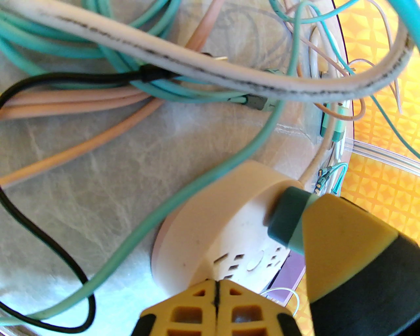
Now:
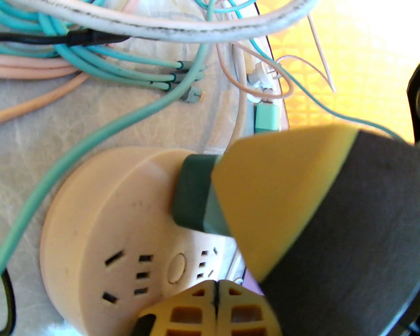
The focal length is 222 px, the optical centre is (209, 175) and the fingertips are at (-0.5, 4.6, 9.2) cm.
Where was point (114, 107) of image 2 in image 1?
[190, 125]
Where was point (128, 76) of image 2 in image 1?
[206, 98]
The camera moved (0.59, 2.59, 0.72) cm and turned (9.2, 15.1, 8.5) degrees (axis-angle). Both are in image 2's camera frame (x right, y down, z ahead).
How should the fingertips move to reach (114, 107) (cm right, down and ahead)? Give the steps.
In image 1: (190, 125)
Lens distortion: too large to triangulate
Depth by eye ≈ 8.5 cm
Right of the camera ≈ -4.1 cm
Down from the camera ≈ -3.0 cm
From the fingertips = (right, down, depth) - fingertips = (-4.1, -3.0, 8.5) - (-0.5, 4.6, 9.2) = (-3.6, -7.6, -0.7) cm
Between the fingers? no
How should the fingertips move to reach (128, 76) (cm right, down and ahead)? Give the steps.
In image 1: (206, 98)
Lens distortion: too large to triangulate
Depth by eye ≈ 8.1 cm
Right of the camera ≈ -3.4 cm
Down from the camera ≈ -4.2 cm
From the fingertips = (right, down, depth) - fingertips = (-3.4, -4.2, 8.1) - (-0.5, 4.6, 9.2) = (-2.9, -8.8, -1.1) cm
Between the fingers? no
